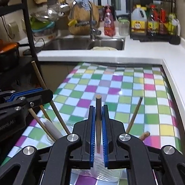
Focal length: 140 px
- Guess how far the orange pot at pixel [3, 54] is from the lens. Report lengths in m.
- It's roughly 0.671 m from the lens.
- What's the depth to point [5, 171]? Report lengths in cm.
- Approximately 5.4 cm.
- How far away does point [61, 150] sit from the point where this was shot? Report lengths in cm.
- It's about 7.2 cm away.
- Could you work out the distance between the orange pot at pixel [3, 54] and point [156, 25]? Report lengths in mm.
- 1113 mm or so.
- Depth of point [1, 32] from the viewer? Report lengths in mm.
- Around 876 mm.
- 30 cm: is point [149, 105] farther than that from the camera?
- Yes
